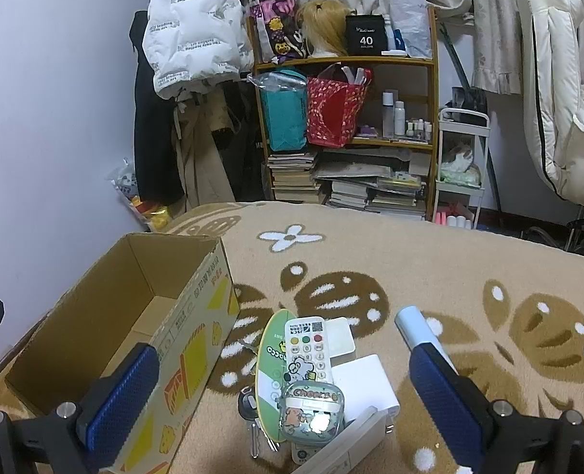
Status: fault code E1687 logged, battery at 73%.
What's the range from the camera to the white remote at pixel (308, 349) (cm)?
27.2 cm
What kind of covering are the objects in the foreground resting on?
They are resting on a beige cloth with brown patches and a printed pattern.
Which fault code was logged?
The fault code logged was E1687.
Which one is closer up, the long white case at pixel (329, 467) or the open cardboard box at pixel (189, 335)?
the long white case
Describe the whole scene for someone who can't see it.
A patterned beige and brown cloth covers a surface with an open cardboard box on the left and a group of small items in the middle. Behind it stands a shelf filled with bags, bottles and stacks of papers, with clothes hanging on either side. Dark gripper parts with blue pads show at the lower edges of the picture.
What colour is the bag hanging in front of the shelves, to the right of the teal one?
That bag is red.
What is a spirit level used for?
A spirit level is used to check whether a surface is perfectly horizontal or vertical.
